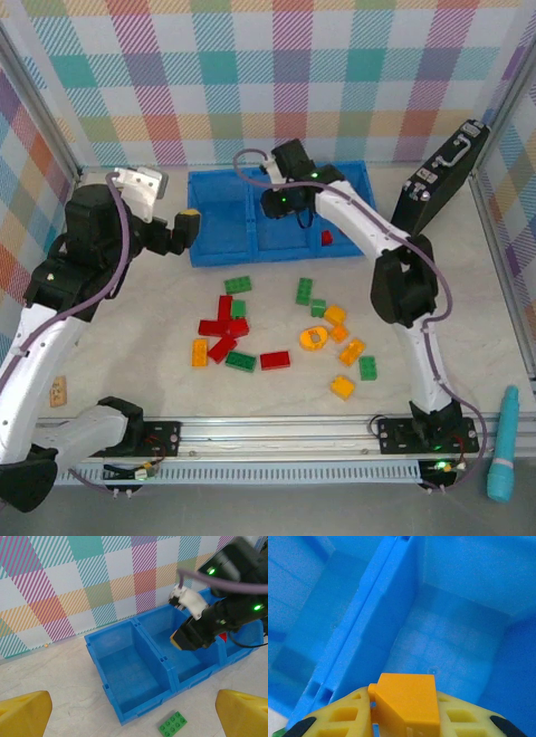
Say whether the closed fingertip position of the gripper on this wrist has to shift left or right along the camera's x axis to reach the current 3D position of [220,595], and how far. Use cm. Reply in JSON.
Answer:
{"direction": "right", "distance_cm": 13.9}

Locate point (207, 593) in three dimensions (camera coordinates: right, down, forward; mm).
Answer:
(261, -149, 559)

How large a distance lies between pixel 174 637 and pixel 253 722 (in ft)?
0.981

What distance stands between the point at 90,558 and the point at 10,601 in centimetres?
26.1

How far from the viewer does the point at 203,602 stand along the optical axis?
13.00 inches

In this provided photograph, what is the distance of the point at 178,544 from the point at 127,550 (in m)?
0.189

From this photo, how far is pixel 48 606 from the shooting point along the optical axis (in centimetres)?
52.2

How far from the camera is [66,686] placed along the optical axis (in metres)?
0.486

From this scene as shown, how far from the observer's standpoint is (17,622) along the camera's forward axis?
0.517 meters

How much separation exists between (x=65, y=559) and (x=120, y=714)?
16.81 inches

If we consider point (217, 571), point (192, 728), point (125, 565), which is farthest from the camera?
point (125, 565)

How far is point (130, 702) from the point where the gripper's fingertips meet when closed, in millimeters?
374

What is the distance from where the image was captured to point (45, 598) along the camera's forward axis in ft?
1.644

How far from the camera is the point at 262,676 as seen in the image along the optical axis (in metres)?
0.461

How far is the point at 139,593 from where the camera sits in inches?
24.66

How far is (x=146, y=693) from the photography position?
1.482 feet

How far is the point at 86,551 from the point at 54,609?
0.693 ft

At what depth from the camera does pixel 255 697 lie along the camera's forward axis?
0.256 ft

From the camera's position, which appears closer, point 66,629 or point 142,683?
point 142,683

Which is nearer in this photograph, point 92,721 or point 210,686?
point 92,721

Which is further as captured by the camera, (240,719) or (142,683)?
(142,683)

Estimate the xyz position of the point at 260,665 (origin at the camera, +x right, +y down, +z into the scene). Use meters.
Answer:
(0.385, 0.084, 0.485)

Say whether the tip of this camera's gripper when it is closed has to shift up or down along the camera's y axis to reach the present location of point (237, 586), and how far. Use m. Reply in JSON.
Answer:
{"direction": "up", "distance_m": 0.104}

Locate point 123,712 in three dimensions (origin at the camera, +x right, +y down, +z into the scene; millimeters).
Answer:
(-22, 195, 425)

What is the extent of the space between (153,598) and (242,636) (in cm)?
34.2

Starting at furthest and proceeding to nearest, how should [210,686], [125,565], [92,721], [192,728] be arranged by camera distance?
[125,565]
[210,686]
[92,721]
[192,728]

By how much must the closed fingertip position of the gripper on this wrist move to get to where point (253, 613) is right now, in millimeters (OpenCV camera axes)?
(180, -70, 147)
